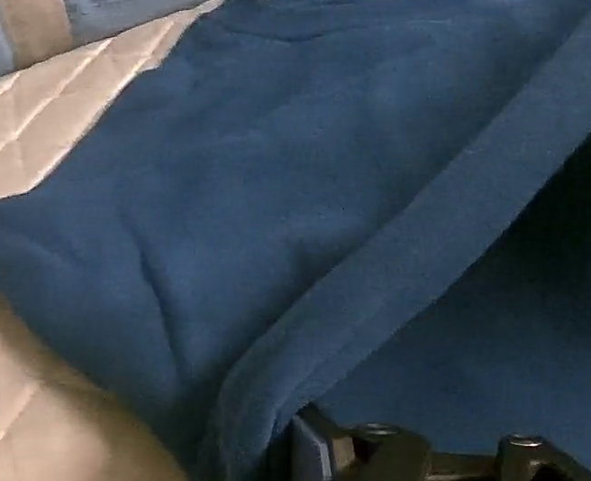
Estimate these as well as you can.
**Question:** What distance separates the spot at pixel 463,319 from the camera? Measure in meters. Tell me briefly.
**Answer:** Looks like 0.201 m.

**Question:** Find the distance between the spot at pixel 493,309 and the camera. Measure in meters. Tell me briefly.
**Answer:** Looks like 0.201 m.

**Question:** Say the depth of the spot at pixel 306,180. Measure in meters. Answer in a sentence.
**Answer:** The spot at pixel 306,180 sits about 0.252 m away.

**Question:** Find the distance between the spot at pixel 384,369 and the camera. Measure in meters. Tell me briefly.
**Answer:** Maybe 0.193 m.

**Question:** Distance of the spot at pixel 98,266 from the lens? Measure in meters. Answer in a sentence.
**Answer:** The camera is 0.223 m from the spot at pixel 98,266.

**Question:** Give me the direct distance from the spot at pixel 384,369 to the spot at pixel 291,459. Measure in meters. Tell me briefly.
**Answer:** Close to 0.078 m.

**Question:** How far away does the spot at pixel 337,52 sit from the point where this was shot? Measure in meters. Tell me briefly.
**Answer:** 0.317 m.

**Question:** how far the spot at pixel 306,180 from the spot at pixel 337,52
Measure in meters. Tell me briefly.
**Answer:** About 0.096 m apart.

